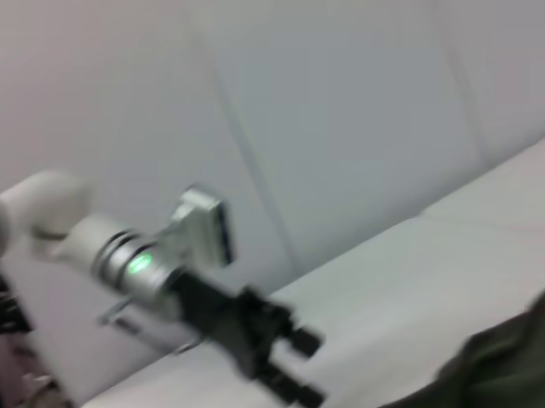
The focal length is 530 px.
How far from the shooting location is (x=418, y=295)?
0.61 m

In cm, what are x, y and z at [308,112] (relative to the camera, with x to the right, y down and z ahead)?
(6.0, -15.4, 89.0)

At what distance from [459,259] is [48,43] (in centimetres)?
63.1

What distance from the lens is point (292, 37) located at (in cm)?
87.2

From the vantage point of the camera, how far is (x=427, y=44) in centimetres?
92.3

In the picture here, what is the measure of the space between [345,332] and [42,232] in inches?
13.32

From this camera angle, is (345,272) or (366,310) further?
(345,272)

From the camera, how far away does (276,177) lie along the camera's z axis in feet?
2.91

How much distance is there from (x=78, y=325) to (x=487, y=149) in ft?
2.44

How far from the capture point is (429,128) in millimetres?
939

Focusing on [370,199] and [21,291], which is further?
[370,199]

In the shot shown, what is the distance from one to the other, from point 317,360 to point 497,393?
221 millimetres

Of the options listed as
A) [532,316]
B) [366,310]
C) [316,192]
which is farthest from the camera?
[316,192]

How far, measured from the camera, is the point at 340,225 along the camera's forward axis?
91.7 cm

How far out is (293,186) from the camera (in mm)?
894

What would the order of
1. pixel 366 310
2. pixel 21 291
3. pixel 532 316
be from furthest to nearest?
1. pixel 21 291
2. pixel 366 310
3. pixel 532 316

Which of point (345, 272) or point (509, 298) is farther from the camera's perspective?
point (345, 272)

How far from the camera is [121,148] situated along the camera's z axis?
80.8 cm

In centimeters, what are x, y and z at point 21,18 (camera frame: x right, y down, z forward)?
(-35.0, -26.0, 75.3)

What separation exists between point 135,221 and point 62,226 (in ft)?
0.95

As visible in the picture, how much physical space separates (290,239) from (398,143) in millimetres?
253

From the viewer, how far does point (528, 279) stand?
0.54 meters

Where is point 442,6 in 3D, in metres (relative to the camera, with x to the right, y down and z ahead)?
(0.291, -0.338, 0.920)
